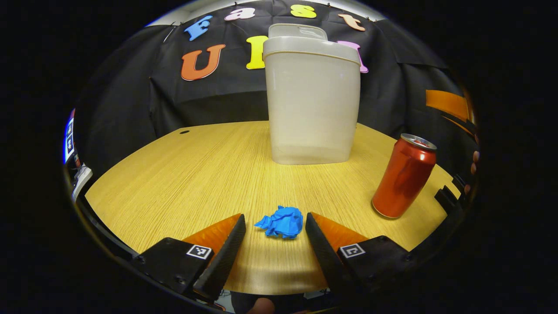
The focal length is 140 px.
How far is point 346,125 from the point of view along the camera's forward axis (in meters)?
0.228

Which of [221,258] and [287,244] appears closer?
[221,258]

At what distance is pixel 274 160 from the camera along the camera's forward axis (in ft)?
0.911

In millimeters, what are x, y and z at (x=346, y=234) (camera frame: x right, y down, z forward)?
(60, 73, 96)

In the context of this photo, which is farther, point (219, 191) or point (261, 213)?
point (219, 191)

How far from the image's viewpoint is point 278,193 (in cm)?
19.8

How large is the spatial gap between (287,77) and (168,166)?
0.333 m

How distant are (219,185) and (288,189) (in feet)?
0.373

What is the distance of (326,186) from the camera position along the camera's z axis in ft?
0.686

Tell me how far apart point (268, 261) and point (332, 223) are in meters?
0.077

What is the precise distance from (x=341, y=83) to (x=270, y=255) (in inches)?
11.37

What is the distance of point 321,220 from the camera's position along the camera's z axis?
5.02 inches

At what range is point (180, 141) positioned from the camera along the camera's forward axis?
43.6 centimetres

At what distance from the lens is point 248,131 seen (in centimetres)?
50.9

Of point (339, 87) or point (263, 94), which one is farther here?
point (263, 94)

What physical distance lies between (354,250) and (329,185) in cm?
15.1

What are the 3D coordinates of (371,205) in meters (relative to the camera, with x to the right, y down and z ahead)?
(0.136, 0.074, 0.160)

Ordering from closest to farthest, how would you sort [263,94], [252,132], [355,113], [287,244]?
1. [287,244]
2. [355,113]
3. [252,132]
4. [263,94]

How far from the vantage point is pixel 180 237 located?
0.371 feet

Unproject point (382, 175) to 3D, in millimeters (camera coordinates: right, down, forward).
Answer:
(213, 33, 223)

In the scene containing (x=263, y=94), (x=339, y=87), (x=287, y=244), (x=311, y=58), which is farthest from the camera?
(x=263, y=94)

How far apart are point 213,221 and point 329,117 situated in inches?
9.87

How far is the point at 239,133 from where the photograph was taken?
19.31 inches
